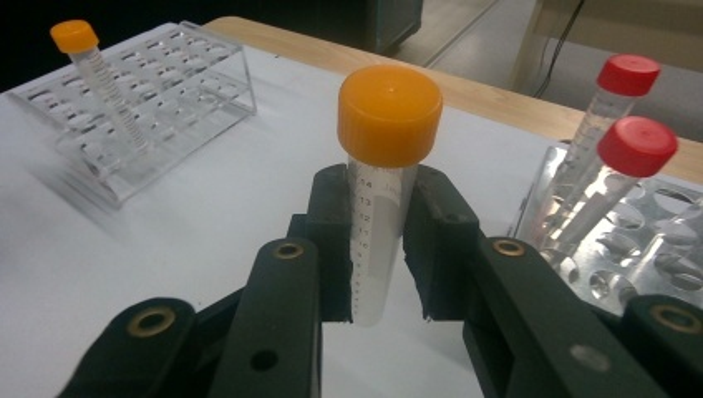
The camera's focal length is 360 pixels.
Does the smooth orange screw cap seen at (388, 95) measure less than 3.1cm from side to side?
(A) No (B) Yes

(B) Yes

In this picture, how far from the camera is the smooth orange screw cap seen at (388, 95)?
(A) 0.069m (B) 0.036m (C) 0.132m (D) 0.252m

(A) 0.069m

